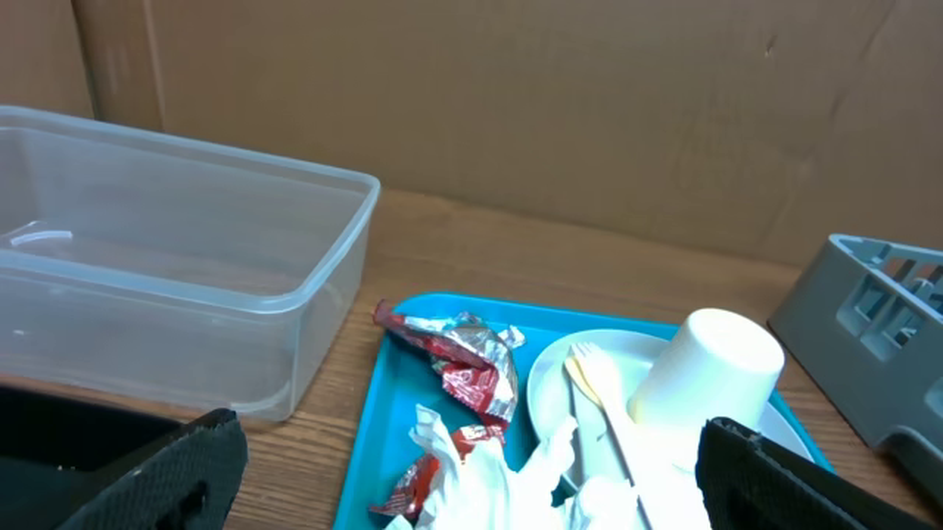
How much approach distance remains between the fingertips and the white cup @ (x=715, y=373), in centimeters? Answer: About 14.9 cm.
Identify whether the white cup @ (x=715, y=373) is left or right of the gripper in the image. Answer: That's right.
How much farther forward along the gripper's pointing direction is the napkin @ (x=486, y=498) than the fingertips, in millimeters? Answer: Something like 70 mm.
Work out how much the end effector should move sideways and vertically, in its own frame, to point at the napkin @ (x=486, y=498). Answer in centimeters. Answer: The sideways and vertical offset from the gripper's axis to the napkin @ (x=486, y=498) is 0.7 cm to the right and 10.9 cm down.
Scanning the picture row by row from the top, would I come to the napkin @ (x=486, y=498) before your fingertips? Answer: No.
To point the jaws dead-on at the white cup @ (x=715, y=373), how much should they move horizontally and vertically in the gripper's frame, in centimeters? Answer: Go 14.0 cm to the right and 10.4 cm down.
